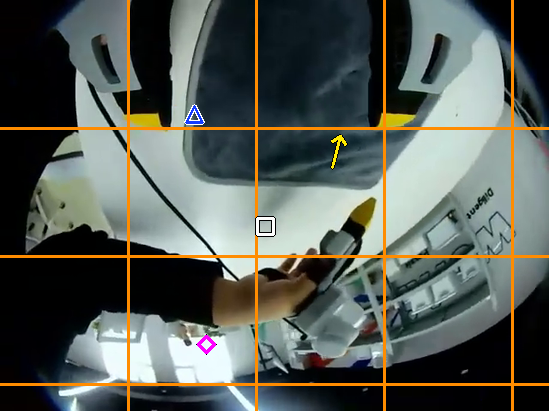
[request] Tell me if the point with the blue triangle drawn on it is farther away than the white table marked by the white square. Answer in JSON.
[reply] {"result": false}
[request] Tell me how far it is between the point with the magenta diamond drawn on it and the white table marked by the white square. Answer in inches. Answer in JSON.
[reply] {"result_in": 175.0}
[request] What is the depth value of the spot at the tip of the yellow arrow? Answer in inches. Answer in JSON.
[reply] {"result_in": 8.2}
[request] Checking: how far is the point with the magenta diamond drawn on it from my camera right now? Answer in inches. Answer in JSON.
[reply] {"result_in": 122.1}
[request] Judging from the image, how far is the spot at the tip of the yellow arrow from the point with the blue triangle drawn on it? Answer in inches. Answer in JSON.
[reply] {"result_in": 6.8}
